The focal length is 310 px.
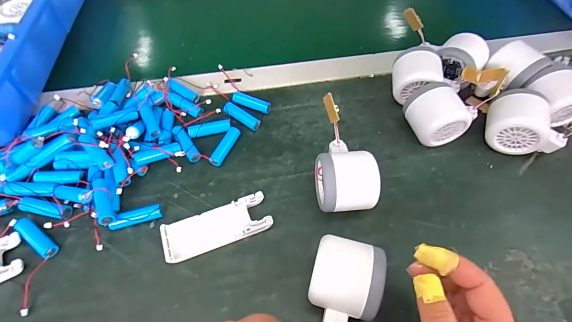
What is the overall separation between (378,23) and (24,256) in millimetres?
916

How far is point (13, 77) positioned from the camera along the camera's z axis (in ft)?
1.141

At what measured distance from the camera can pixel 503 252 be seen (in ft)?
1.000

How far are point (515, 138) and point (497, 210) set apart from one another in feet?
0.278

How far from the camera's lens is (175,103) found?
1.274 ft

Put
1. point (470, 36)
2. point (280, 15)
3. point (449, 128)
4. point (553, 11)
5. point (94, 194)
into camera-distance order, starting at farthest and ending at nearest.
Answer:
point (280, 15) > point (553, 11) > point (470, 36) > point (449, 128) > point (94, 194)

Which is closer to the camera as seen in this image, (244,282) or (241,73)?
(244,282)

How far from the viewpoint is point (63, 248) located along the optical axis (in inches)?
11.99

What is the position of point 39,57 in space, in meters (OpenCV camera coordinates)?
(-0.310, -0.130, 0.390)

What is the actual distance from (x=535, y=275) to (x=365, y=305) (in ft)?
0.600

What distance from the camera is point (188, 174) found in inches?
13.92

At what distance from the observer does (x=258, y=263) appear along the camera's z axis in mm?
299

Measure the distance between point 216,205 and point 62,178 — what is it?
0.570 ft

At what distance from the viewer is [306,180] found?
35.0 cm

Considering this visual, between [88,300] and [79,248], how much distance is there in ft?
0.172

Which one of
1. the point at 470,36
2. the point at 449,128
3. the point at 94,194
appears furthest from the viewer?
the point at 470,36

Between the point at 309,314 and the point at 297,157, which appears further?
the point at 297,157

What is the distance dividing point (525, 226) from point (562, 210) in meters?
0.052

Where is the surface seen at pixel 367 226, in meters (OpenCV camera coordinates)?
(0.084, 0.067, 0.320)

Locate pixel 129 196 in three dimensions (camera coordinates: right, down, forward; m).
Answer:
(-0.172, 0.039, 0.341)

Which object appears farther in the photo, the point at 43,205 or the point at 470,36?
the point at 470,36

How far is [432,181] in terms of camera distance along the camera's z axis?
13.72 inches

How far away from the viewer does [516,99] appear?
342 millimetres
